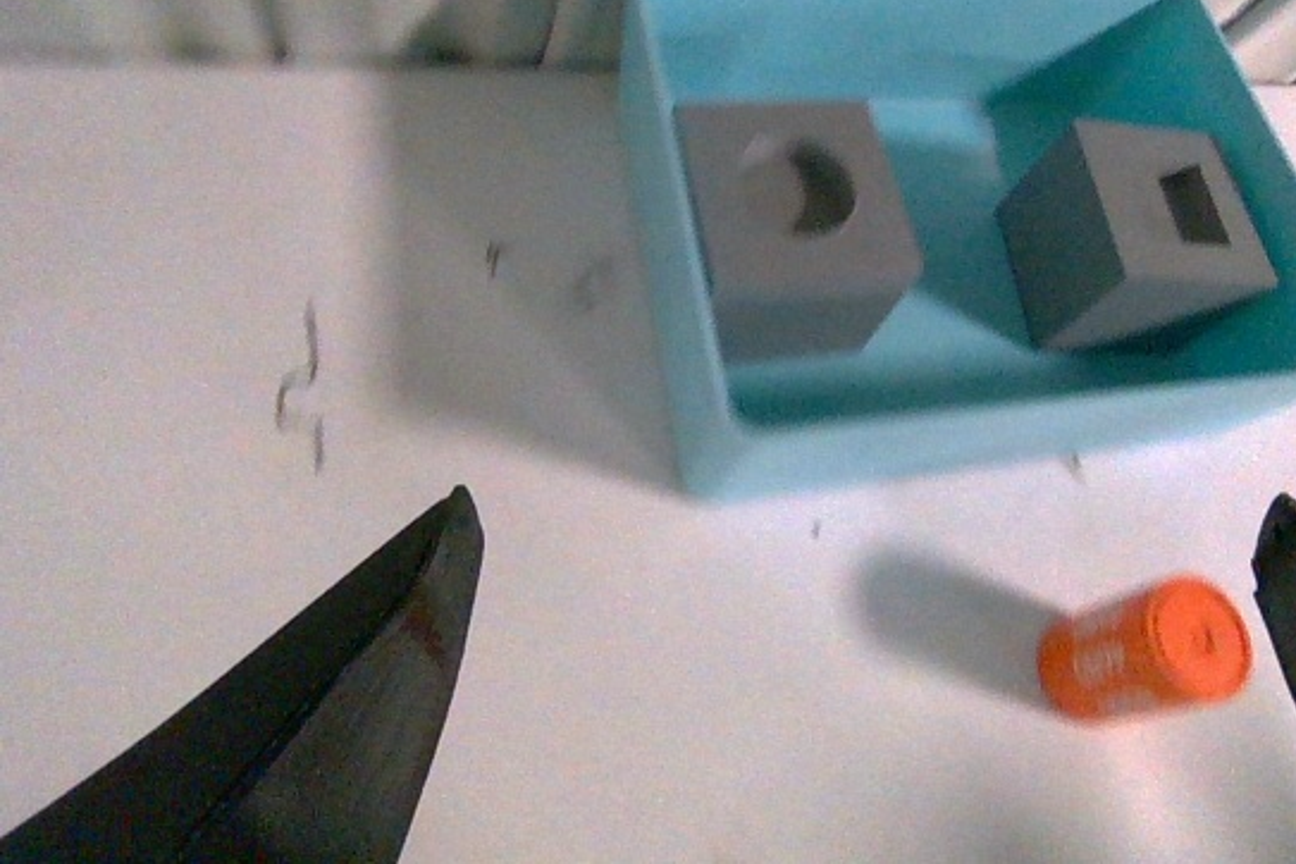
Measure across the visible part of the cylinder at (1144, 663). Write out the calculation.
Actual size ≈ 4.4 cm
Opposite edges: (1133, 592), (1153, 712)
Apparent size = √((1153 - 1133)² + (712 - 592)²) = 122 px
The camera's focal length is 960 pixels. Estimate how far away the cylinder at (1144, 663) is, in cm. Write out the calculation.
Distance = focal length × actual size / apparent size = 960 × 4.4 / 122 = 34.6 cm
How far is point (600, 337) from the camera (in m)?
0.429
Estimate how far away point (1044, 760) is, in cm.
39.8
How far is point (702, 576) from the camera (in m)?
0.394
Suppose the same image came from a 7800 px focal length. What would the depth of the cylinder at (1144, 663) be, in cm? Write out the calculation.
Distance = focal length × actual size / apparent size = 7800 × 4.4 / 122 = 281.3 cm
